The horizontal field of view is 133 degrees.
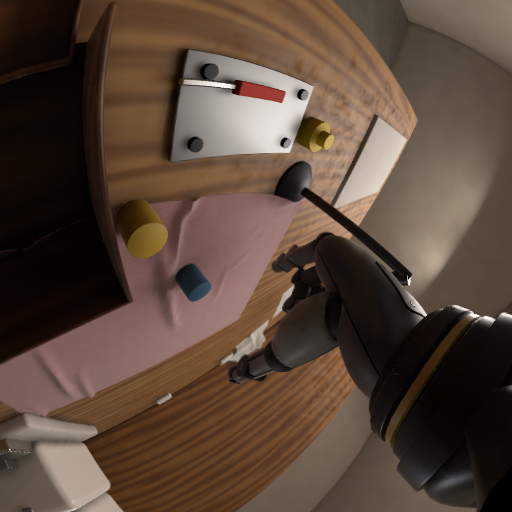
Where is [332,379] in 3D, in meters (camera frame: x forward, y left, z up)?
(1.405, -0.570, -0.921)

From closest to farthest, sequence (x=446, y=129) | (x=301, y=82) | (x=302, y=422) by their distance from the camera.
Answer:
(x=301, y=82), (x=302, y=422), (x=446, y=129)

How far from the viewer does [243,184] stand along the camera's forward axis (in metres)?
0.348

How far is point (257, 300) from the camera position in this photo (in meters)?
0.865

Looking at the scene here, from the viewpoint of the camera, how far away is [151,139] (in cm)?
19.3

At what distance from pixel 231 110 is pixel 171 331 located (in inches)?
20.25

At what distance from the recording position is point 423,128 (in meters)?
1.567

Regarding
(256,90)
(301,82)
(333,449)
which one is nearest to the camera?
(256,90)

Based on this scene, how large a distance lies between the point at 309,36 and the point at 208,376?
60.58 inches

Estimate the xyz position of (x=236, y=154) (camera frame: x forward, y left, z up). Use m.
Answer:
(0.281, 0.027, 0.139)

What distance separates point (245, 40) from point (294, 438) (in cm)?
167.0

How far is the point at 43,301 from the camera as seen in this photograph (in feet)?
0.376

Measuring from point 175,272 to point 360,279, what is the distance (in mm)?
346

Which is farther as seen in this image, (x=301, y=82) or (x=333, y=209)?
(x=333, y=209)

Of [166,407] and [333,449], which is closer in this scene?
[166,407]

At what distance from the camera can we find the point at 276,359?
0.113 m

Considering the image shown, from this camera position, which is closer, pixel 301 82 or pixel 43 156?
pixel 43 156

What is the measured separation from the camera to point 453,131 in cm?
133.2

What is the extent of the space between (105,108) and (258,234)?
400 mm

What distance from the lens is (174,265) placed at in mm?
350

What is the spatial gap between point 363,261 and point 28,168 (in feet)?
0.869

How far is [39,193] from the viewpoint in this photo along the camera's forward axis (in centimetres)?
13.1

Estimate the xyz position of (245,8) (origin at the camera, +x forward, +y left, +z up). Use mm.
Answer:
(127, 11, 263)
